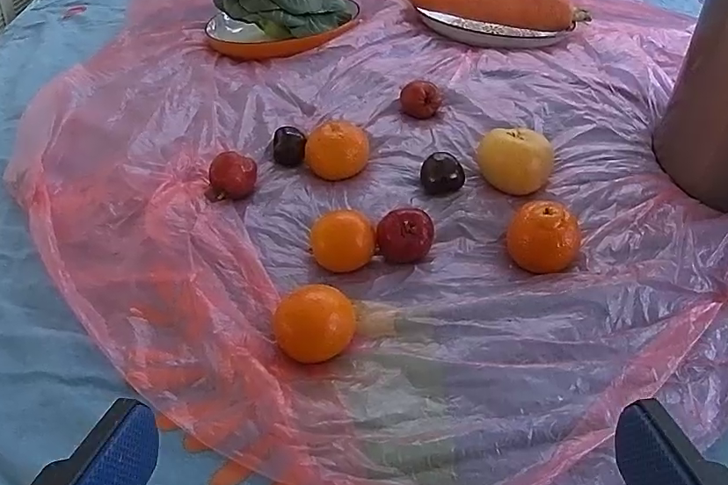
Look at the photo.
Query: Judging by the image, how wide do you think the red apple at (406, 231) is?
A) 7.4cm
B) 0.7cm
C) 1.5cm
D) 3.4cm
Result: D
Query: Does the orange at (314, 322) measure wider than 3cm across?
A) Yes
B) No
Result: A
Query: What is the distance between the pink plastic sheet at (460, 425) and the carrot at (534, 9), measured point to point?
A) 48.2cm
B) 102.6cm
C) 22.7cm
Result: A
